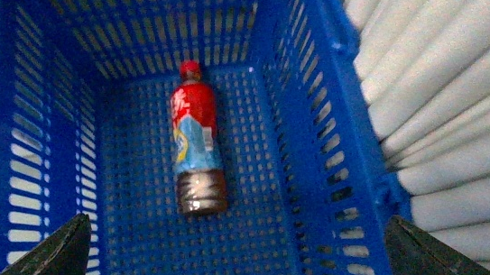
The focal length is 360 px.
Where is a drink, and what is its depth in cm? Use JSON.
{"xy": [201, 187], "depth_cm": 46.4}
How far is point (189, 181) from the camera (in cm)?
46.8
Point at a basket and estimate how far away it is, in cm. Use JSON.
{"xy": [91, 17], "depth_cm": 42.4}
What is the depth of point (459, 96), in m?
0.202
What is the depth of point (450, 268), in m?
0.076
